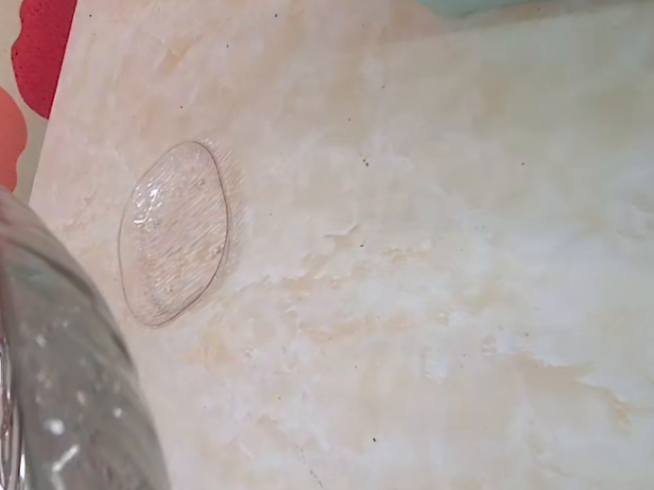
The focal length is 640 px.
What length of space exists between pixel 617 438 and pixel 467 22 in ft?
0.74

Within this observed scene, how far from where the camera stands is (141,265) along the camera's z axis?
57.4 centimetres

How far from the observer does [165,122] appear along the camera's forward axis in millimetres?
595

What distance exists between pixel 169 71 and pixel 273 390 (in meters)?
0.32

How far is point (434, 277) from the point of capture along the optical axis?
393 millimetres

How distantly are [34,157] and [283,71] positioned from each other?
49.2 centimetres

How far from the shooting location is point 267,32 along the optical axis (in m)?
0.53

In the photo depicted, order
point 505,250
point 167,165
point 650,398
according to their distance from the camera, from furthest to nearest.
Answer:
point 167,165, point 505,250, point 650,398

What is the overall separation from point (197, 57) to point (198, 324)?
9.41 inches

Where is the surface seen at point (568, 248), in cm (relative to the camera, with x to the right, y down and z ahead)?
(11.1, 0.0, 35.4)

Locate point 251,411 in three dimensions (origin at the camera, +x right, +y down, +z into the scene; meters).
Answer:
(-0.057, 0.111, 0.458)

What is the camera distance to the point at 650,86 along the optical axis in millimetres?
346

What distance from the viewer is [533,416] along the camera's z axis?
34.9 centimetres

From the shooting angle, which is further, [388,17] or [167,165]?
[167,165]

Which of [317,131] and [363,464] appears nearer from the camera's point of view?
[363,464]

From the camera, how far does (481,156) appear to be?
391mm

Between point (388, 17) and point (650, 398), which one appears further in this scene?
point (388, 17)

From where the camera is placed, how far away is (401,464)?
38.5 cm

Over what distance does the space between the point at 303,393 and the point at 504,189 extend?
0.562ft

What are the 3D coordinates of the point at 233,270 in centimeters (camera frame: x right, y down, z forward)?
(-7.6, 1.8, 49.7)

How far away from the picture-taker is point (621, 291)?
1.105 ft

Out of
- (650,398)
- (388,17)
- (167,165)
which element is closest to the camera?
(650,398)

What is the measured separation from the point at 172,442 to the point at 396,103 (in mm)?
294
